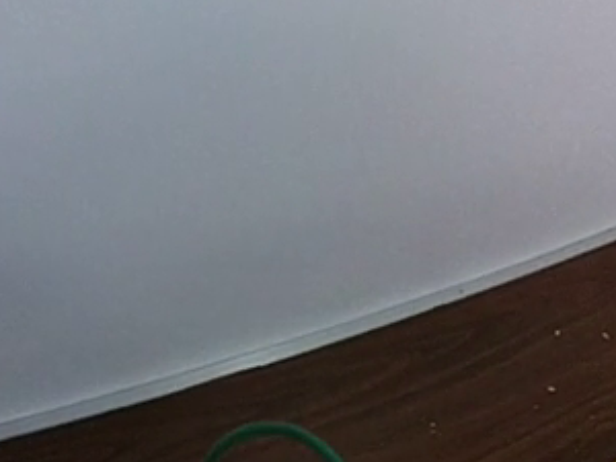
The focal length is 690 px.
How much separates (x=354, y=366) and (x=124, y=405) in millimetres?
241

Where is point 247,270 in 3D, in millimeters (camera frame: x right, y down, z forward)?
(-60, 38, 679)

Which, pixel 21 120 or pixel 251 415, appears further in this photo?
pixel 251 415

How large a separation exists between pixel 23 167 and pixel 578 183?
0.644 meters

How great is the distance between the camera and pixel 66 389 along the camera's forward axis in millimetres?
665

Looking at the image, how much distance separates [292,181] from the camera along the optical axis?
643 millimetres

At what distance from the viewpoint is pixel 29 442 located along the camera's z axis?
63.0cm

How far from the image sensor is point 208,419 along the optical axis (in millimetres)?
660

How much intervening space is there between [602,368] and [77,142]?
575mm

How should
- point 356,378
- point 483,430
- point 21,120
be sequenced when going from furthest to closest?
1. point 356,378
2. point 483,430
3. point 21,120

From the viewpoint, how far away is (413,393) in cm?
68.4

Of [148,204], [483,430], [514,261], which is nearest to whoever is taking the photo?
[148,204]

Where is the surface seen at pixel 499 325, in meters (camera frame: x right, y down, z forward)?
(0.216, 0.108, 0.759)

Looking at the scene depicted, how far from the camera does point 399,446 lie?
63.2cm

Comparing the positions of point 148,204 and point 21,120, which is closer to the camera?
point 21,120

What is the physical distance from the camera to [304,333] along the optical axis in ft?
2.475

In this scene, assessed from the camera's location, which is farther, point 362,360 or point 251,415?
point 362,360

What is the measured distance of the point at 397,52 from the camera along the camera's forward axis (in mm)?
611

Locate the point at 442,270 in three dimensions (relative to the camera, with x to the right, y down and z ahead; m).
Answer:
(0.157, 0.046, 0.799)

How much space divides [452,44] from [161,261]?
1.120ft

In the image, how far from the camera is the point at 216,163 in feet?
1.963

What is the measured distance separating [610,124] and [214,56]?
51.6 centimetres

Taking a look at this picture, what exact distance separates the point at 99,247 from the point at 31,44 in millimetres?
194
